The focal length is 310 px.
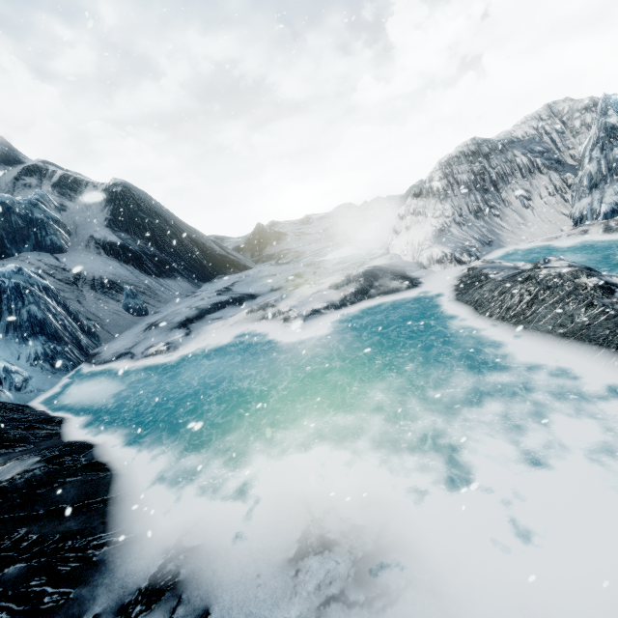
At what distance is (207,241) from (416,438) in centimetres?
2886

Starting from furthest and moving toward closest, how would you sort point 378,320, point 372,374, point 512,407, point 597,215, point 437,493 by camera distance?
point 597,215 > point 378,320 > point 372,374 > point 512,407 > point 437,493

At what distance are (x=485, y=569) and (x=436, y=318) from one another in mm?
6971

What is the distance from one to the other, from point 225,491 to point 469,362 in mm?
5726

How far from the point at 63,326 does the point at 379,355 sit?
16.0m

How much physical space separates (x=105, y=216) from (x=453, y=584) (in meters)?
30.3

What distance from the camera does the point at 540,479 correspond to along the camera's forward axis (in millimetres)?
4180

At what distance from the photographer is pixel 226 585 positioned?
3.73 meters

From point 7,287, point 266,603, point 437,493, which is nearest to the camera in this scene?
point 266,603

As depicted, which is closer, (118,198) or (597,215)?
(597,215)

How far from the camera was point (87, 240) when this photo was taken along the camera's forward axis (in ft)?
75.3

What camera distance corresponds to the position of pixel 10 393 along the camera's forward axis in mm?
11680

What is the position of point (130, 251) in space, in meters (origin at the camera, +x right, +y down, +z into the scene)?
(-13.54, -4.37, 23.48)

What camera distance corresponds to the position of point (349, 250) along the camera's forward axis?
26406 millimetres

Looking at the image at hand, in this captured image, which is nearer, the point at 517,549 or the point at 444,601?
the point at 444,601

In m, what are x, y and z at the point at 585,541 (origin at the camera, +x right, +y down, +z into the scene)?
(3.06, 2.57, 3.42)

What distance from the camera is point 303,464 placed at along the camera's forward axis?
17.7 feet

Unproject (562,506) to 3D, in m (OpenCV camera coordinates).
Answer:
(3.12, 2.43, 3.80)

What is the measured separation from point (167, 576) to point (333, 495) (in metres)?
2.38

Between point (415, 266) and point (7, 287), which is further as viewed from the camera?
point (7, 287)

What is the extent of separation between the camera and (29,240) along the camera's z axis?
2108cm

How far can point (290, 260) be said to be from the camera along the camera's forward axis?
28.4 meters

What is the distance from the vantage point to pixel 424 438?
17.6 feet
